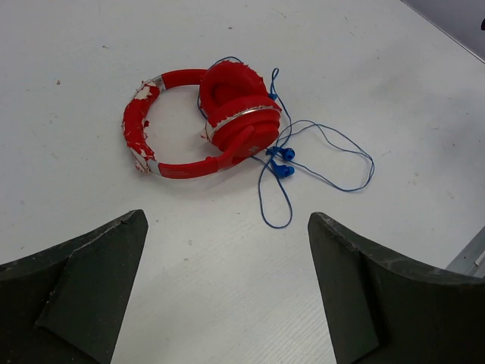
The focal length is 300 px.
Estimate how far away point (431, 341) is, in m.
0.058
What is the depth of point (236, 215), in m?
0.357
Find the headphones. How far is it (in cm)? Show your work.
Pixel: (243, 114)
Edge pixels: (125, 139), (274, 101)
Span in pixels = √((274 − 125)² + (139 − 101)²) = 154 px
True span ≈ 17.9 cm
Distance = focal length × true span / span in pixels = 300 × 17.9 / 154 = 34.9 cm
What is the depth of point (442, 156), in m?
0.444
